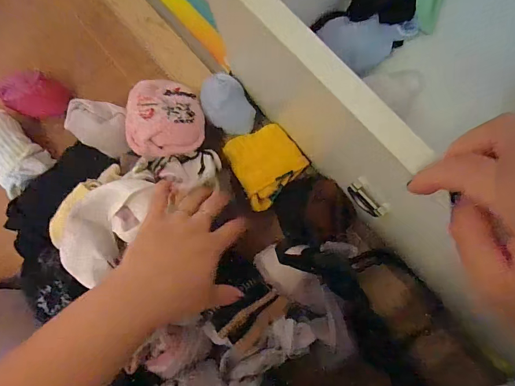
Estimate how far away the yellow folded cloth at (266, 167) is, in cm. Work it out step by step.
Opposite edges: (233, 137), (269, 207)
Real size ≈ 8.7 cm
Size in the image = √((269 - 233)² + (207 - 137)²) = 79 px
Focal length ≈ 350 px
Distance = focal length × real size / size in the image = 350 × 8.7 / 79 = 38.5 cm
